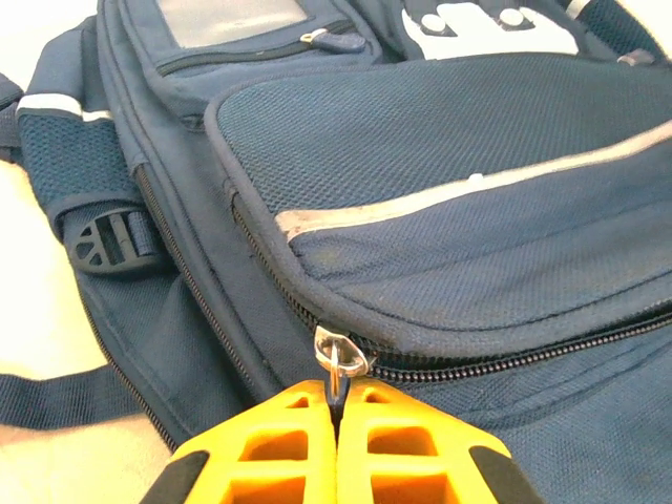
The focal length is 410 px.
- depth of the black buckle seen at (105, 239)
Reply in plain English.
- The depth at the black buckle seen at (105, 239) is 7.0 inches.
- depth of the point at (76, 258)
Reply in plain English.
- The depth at the point at (76, 258) is 6.9 inches.
- depth of the point at (404, 318)
Reply in plain English.
- The depth at the point at (404, 318) is 3.3 inches.
- depth of the zip teeth seen at (504, 362)
Reply in plain English.
- The depth at the zip teeth seen at (504, 362) is 3.6 inches.
- depth of the point at (36, 266)
Reply in plain English.
- The depth at the point at (36, 266) is 8.2 inches.
- depth of the point at (18, 317)
Reply in plain English.
- The depth at the point at (18, 317) is 7.6 inches.
- Using depth, how far is the black buckle seen at (105, 239) from the zip teeth seen at (504, 362)? Reply in plain English.
- The zip teeth seen at (504, 362) lies at a distance from the black buckle seen at (105, 239) of about 6.5 inches.
